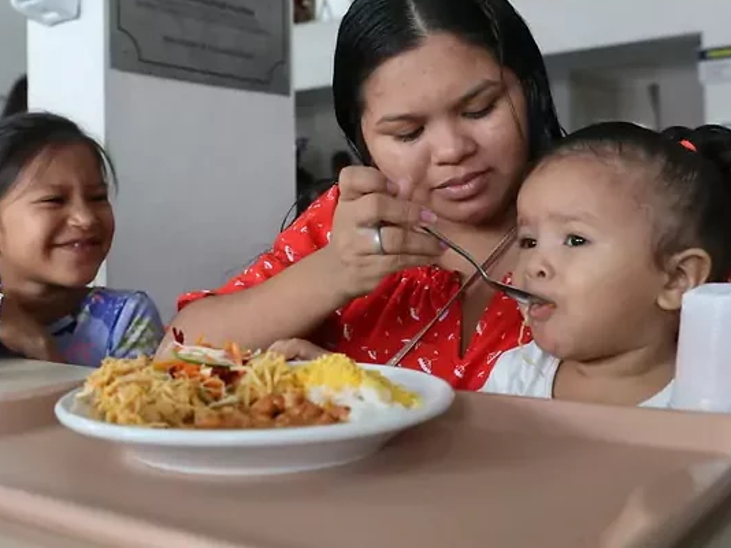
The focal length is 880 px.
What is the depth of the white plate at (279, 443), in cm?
52.1
